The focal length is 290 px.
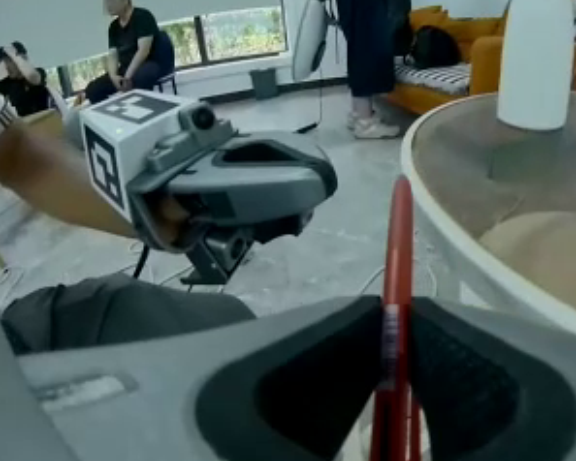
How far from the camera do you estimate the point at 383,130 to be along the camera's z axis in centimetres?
146.3

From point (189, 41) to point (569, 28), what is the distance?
356.1cm

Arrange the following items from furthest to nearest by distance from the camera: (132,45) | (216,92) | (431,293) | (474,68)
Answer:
(216,92), (132,45), (474,68), (431,293)

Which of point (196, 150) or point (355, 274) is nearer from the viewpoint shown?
point (196, 150)

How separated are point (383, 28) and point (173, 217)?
4.535 feet

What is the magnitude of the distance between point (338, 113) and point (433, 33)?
1007 millimetres

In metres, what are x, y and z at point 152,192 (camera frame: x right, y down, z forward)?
(-0.095, -0.023, 0.211)

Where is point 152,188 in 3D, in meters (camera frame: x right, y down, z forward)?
(-0.090, -0.024, 0.198)

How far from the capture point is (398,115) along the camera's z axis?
65.62 inches

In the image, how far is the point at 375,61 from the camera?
3.946 feet

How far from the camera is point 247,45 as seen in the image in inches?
115.52

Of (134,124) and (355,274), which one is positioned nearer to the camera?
(134,124)

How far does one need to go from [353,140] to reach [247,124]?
0.972 metres

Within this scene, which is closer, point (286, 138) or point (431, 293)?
point (286, 138)

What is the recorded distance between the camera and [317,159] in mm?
175

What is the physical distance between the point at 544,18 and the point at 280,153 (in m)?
0.319

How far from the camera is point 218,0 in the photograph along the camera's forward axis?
8.529ft

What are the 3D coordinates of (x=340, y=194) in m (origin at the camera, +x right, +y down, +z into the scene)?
(0.193, -0.132, 1.103)

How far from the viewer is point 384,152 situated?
133.4cm

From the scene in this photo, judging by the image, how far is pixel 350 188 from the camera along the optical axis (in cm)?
112.3

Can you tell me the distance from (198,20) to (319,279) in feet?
10.619

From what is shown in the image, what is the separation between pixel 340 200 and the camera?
106.9 centimetres

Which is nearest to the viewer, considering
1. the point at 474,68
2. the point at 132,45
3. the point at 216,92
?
the point at 474,68
